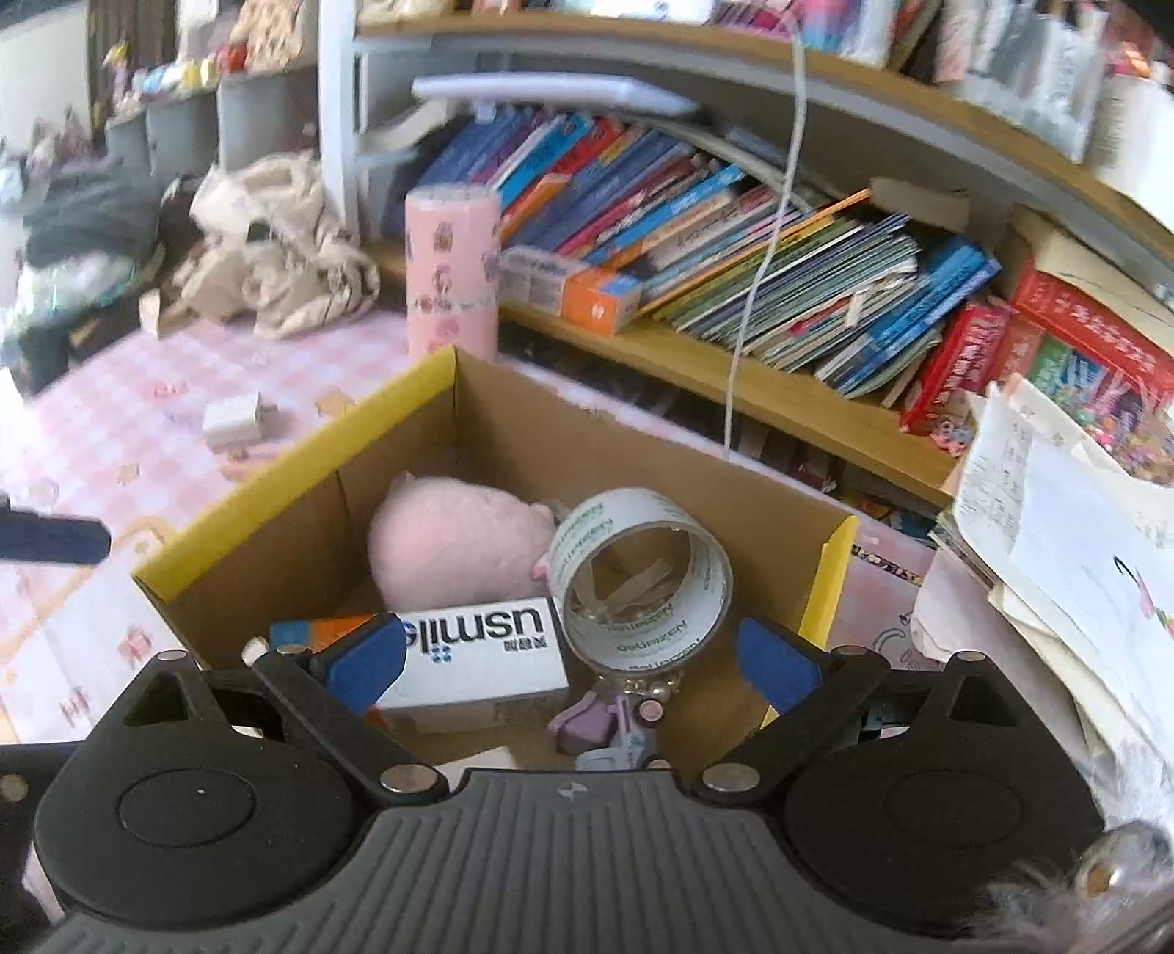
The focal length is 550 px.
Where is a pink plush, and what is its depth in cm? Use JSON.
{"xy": [446, 541], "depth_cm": 26.7}
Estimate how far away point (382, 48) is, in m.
0.438
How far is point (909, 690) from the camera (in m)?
0.077
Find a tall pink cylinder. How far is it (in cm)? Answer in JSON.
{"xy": [450, 223], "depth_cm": 39.4}
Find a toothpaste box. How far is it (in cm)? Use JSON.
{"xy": [483, 667], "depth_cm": 24.6}
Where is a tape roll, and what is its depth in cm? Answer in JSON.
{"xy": [658, 641], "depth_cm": 27.6}
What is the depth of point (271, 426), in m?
0.424
